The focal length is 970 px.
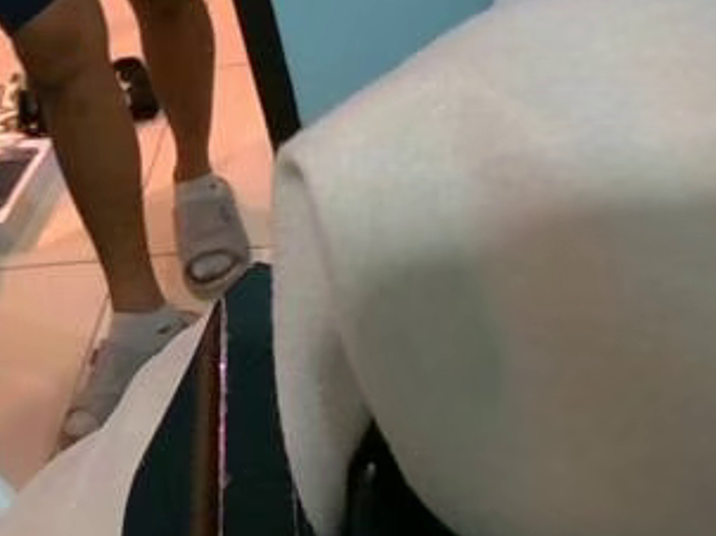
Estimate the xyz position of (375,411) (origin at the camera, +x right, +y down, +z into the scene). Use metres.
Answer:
(0.001, 0.010, 0.072)

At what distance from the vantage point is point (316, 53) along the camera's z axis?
23.99 inches

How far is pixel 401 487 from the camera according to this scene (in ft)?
0.234

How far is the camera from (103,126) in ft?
3.788

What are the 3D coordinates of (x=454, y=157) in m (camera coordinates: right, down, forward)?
(0.006, -0.008, 0.066)

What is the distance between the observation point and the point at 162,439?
0.241 ft

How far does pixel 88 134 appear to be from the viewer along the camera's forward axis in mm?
1150

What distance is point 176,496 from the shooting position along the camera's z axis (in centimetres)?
6.8

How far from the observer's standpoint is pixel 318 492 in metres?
0.072

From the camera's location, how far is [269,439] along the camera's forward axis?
71mm

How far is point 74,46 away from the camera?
42.25 inches

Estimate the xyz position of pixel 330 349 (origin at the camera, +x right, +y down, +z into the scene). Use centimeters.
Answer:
(-0.2, 0.6, 7.2)
